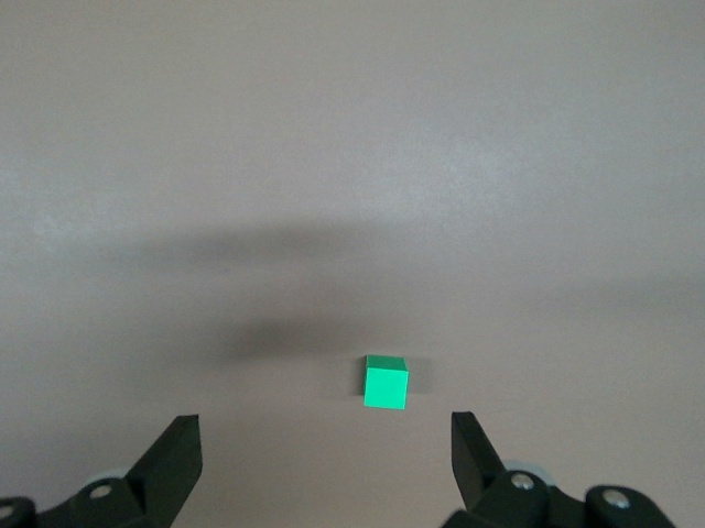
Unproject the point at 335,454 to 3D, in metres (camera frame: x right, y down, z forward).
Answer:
(-0.019, 0.182, 0.408)

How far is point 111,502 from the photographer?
0.099m

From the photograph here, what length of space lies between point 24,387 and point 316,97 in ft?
1.267

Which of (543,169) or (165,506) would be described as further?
(543,169)

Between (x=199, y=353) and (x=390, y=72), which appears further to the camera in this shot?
(x=199, y=353)

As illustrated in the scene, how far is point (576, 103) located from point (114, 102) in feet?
1.299

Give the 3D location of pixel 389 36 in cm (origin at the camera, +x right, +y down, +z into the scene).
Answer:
(2.9, -19.1, 35.3)

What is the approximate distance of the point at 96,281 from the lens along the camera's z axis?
1.271 ft

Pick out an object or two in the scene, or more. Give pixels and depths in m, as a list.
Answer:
- green cube (387, 383): 0.366 m

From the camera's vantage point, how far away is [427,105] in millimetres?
361

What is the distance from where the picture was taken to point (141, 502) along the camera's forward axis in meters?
0.110

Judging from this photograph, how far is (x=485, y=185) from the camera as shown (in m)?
0.370

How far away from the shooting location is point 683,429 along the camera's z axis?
0.398 metres

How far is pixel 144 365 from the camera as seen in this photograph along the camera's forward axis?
0.398 m

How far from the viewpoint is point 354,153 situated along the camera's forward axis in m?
0.368

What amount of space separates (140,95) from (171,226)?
11.4 centimetres

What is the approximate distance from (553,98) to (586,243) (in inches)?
5.08
